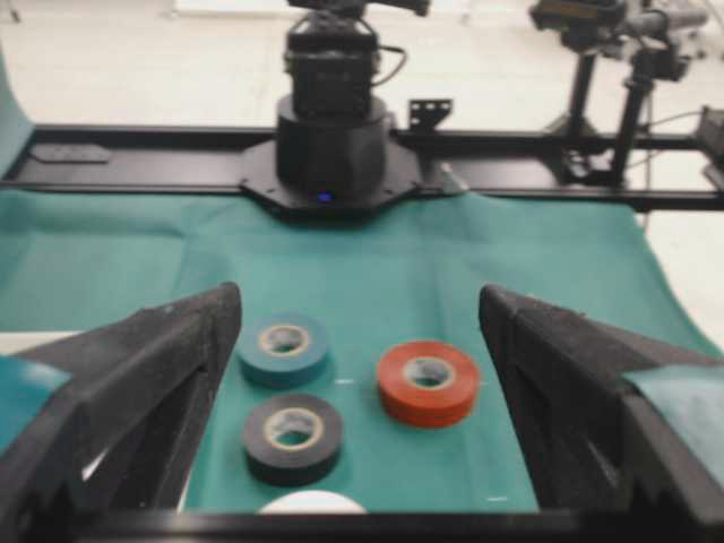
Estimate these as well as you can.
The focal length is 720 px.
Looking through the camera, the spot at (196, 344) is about 5.1 in away.
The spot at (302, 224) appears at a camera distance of 29.7 in.
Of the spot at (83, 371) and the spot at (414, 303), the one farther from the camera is the spot at (414, 303).
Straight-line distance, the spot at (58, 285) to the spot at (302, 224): 9.7 in.
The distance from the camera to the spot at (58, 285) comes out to 25.9 in.
